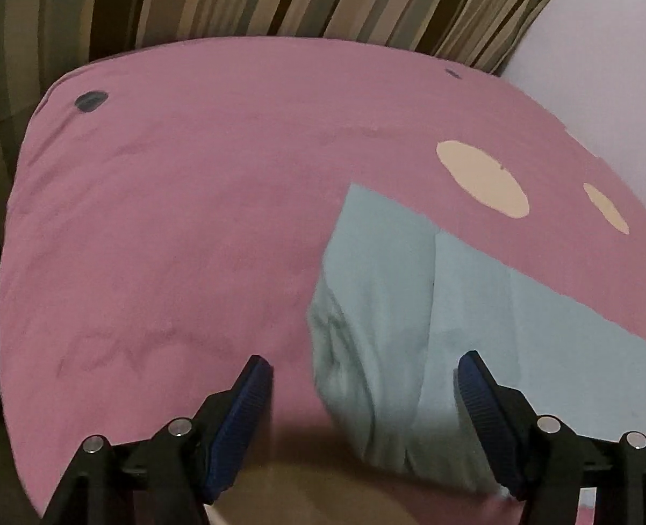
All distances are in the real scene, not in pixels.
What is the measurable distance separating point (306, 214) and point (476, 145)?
0.792ft

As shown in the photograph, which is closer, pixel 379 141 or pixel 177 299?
pixel 177 299

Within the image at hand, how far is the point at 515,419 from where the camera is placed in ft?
0.219

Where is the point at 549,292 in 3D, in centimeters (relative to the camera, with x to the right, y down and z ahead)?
(14.3, 1.8, 17.5)

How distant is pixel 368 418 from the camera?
11.2 centimetres

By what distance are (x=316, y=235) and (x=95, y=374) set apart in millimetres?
123

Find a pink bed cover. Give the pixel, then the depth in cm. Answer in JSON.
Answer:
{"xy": [173, 218], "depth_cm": 15.5}

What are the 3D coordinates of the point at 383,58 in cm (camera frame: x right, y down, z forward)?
(8.3, -31.3, 43.5)

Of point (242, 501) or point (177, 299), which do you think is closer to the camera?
point (242, 501)

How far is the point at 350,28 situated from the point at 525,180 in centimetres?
38.0

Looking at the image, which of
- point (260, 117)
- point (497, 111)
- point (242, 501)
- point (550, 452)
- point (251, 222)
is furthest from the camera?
point (497, 111)

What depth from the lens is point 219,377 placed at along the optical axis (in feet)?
0.369

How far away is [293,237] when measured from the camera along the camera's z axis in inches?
6.56

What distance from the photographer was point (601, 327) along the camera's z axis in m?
0.168

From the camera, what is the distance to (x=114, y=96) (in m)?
0.224

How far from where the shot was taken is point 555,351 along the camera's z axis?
0.147 metres

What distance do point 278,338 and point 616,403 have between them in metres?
0.205

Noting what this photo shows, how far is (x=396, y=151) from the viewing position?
10.01 inches
